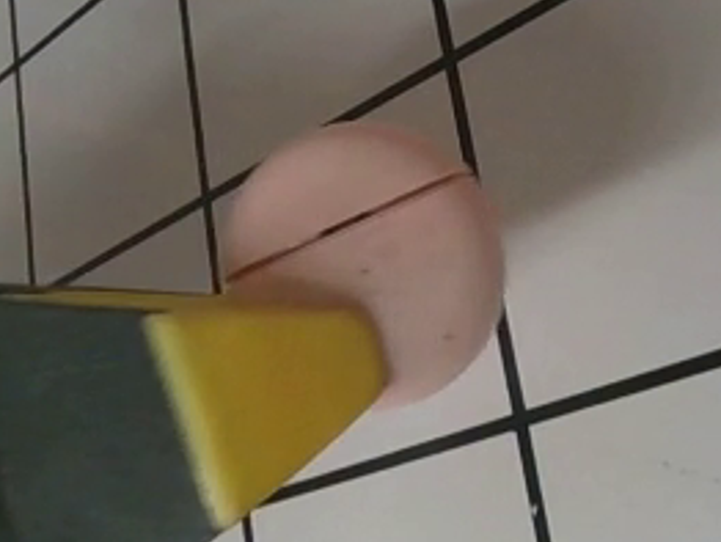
**Question:** Need to know if the point at column 689, row 125 is further from the camera than the point at column 34, row 78.
**Answer:** No

**Question:** Which is nearer to the camera, would you say: the point at column 714, row 202 or the point at column 361, row 436? Reply in plain English.
**Answer:** Going with the point at column 714, row 202.

**Question:** How much farther away does the point at column 582, row 359 sit than the point at column 268, row 364? Reply in plain English.
**Answer:** The gap is 9.0cm.

**Question:** From this vantage point, how far off is the point at column 546, row 513? Reply in plain English.
**Answer:** About 25.4cm.

**Question:** Say how far the point at column 361, row 436 is from the point at column 268, row 364. Reply in plain English.
**Answer:** Best guess: 13.5cm.

